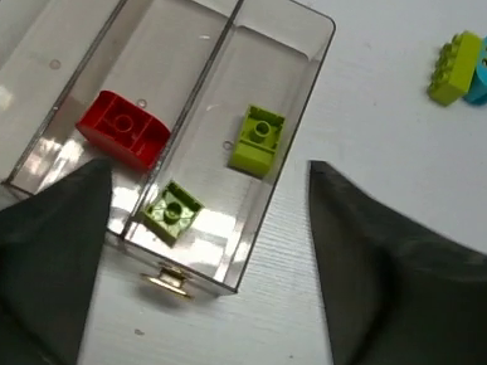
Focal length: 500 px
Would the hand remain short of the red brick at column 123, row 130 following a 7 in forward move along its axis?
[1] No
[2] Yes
1

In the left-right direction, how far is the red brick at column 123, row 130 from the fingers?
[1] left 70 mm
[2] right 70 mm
1

